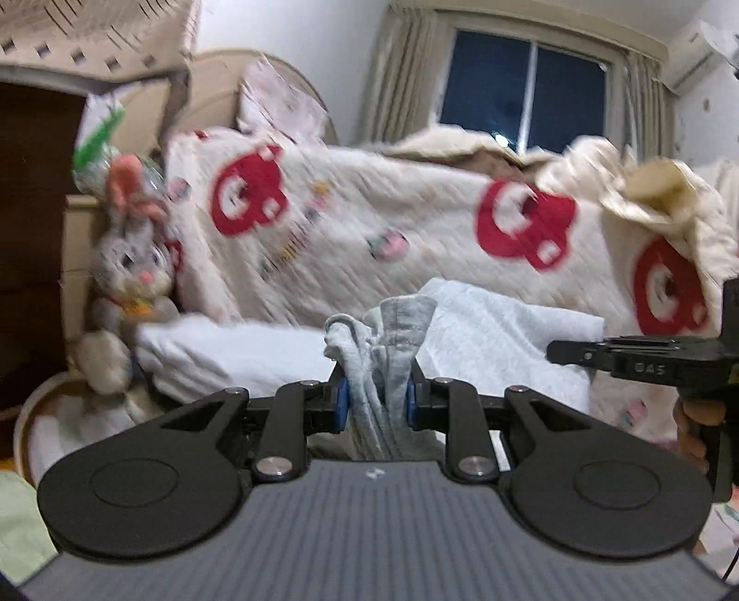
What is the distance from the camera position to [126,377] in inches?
19.91

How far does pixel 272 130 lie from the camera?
3.932 feet

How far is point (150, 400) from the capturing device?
326 millimetres

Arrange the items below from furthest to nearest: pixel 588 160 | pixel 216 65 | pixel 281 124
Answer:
pixel 281 124 → pixel 216 65 → pixel 588 160

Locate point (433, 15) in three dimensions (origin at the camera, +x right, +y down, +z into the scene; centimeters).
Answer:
(50.6, -226.2, 220.0)

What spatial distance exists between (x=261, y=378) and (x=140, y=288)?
462 millimetres

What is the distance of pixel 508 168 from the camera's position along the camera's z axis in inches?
42.82

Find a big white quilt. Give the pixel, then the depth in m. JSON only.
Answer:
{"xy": [416, 240], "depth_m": 0.645}

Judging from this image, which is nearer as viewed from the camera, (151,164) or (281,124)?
(151,164)

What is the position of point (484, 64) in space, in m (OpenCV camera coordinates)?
(0.882, -1.769, 2.232)

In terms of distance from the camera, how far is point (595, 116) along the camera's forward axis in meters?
1.981

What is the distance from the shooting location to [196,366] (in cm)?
30.1

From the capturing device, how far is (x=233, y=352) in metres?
0.327

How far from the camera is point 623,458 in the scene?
52mm

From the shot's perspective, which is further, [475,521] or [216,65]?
[216,65]

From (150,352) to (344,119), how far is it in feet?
7.336

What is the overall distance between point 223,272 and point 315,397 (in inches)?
28.63

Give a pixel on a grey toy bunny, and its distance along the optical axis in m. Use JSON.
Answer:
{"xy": [132, 272], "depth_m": 0.569}

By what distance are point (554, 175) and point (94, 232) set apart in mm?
1118

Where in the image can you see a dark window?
[522,93]
